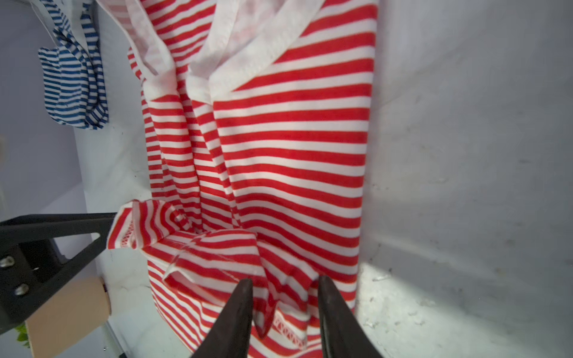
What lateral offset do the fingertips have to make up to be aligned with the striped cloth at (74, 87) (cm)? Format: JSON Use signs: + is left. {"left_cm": 31.5}
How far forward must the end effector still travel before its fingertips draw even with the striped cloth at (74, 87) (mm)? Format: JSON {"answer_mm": 258}
